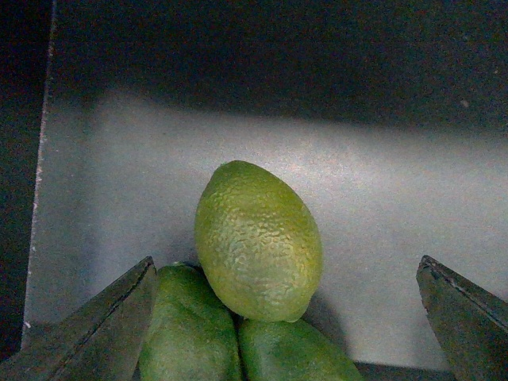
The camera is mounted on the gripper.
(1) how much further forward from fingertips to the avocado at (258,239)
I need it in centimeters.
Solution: 3.5 centimetres
